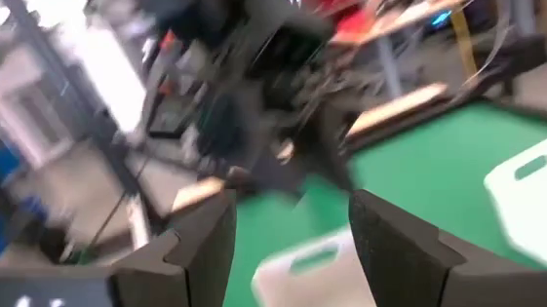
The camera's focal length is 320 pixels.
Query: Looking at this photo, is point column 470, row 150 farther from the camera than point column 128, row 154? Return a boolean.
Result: False
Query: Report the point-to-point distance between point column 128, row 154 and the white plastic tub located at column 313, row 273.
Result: Looks like 0.429 meters.
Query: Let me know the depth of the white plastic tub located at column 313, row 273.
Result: 0.357 meters.
